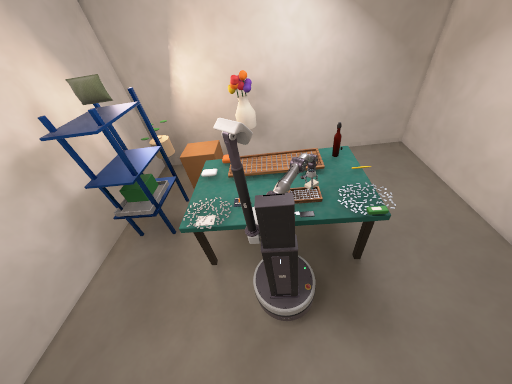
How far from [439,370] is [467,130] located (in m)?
2.303

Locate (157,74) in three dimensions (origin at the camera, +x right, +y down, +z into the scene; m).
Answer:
(-1.374, -1.639, 2.788)

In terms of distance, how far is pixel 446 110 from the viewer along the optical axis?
7.909 ft

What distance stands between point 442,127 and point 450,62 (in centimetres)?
71.8

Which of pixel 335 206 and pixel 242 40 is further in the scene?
pixel 242 40

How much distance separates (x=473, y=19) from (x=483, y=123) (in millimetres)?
1053

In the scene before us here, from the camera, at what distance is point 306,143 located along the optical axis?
3.414 metres

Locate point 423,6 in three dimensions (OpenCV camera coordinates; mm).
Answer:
(1881, -2084, 2245)

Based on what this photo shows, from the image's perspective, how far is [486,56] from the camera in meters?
1.918

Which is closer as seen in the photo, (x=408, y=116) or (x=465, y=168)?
(x=465, y=168)

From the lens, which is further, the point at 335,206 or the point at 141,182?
the point at 141,182

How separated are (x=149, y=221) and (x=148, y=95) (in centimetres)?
186.3

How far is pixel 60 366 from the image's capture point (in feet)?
5.354

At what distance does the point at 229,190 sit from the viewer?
1869 mm

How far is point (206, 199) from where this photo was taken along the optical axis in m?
1.802

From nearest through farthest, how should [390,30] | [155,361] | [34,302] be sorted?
[155,361]
[34,302]
[390,30]

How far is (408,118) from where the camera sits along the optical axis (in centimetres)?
307.7

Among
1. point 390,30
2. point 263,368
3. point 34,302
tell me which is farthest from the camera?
point 390,30

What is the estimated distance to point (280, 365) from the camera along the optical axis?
1.444m

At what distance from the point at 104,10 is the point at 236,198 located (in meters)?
2.797

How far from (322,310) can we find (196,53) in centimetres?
323.7

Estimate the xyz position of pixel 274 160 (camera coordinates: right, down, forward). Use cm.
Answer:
(19.2, -32.7, 207.4)

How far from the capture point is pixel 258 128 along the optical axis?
3.264 metres
